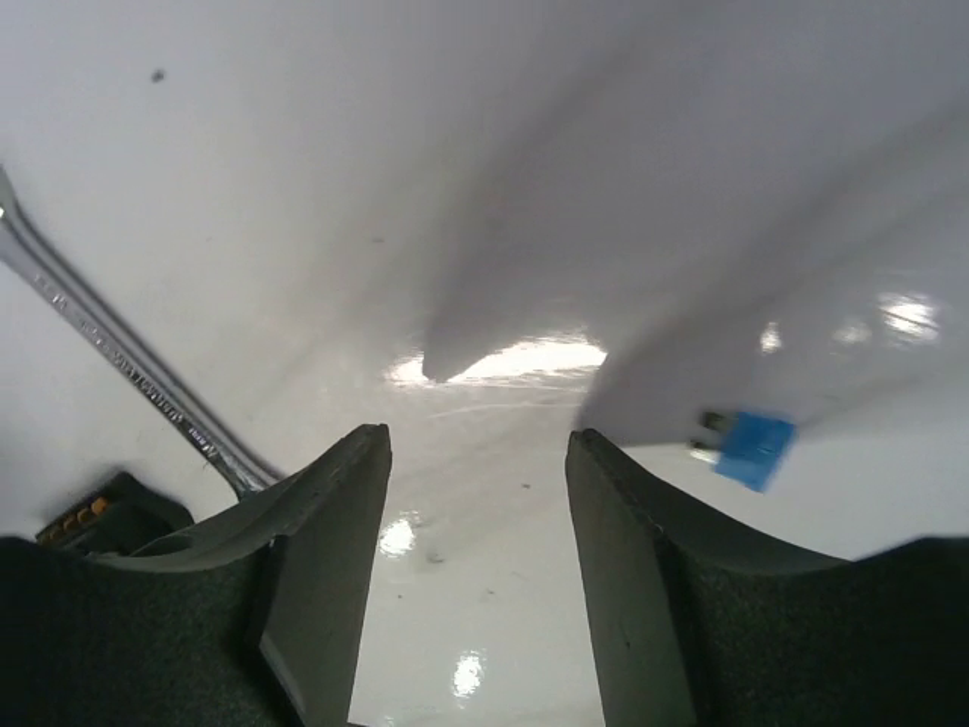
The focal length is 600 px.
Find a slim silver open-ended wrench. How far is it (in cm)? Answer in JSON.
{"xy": [28, 256], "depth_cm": 18.3}
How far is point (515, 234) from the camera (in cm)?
12.9
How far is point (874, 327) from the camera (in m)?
0.116
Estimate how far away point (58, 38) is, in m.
0.138
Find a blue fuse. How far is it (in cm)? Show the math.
Location: (751, 446)
Opposite edges: (701, 423), (780, 461)
Apparent span = sqrt((780 - 701)^2 + (461 - 423)^2) = 88 px
Physical span: about 1.9 cm
Depth = focal length * physical span / apparent span = 600 * 1.9 / 88 = 13.0 cm
